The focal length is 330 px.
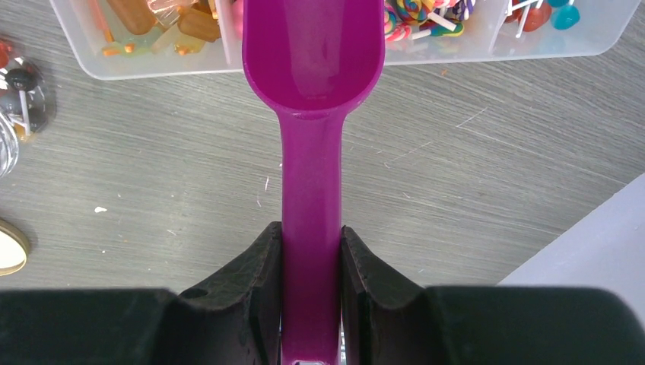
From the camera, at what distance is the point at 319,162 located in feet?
0.386

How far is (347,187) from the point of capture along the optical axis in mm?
316

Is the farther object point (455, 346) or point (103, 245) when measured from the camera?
point (103, 245)

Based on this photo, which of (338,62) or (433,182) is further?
(433,182)

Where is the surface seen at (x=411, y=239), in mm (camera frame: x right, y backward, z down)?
(109, -385, 61)

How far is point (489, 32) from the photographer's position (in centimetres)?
18.4

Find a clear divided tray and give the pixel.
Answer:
(471, 53)

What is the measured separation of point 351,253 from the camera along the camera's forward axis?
100 mm

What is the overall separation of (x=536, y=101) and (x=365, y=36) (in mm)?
228

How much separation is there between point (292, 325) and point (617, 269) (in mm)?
440

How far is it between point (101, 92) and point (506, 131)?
32.7cm

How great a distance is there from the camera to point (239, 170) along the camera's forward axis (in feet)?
0.941

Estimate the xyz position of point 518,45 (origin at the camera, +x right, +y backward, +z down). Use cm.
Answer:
(12.0, -19.5, -8.5)

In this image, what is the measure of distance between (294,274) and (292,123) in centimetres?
5.5

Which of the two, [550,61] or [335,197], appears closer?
[335,197]

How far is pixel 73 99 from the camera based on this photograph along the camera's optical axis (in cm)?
22.7

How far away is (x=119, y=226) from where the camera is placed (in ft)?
1.029

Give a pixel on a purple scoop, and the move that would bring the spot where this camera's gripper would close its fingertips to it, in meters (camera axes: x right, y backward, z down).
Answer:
(312, 61), offset (0.001, 0.027, -0.065)

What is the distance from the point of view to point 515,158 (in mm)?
316
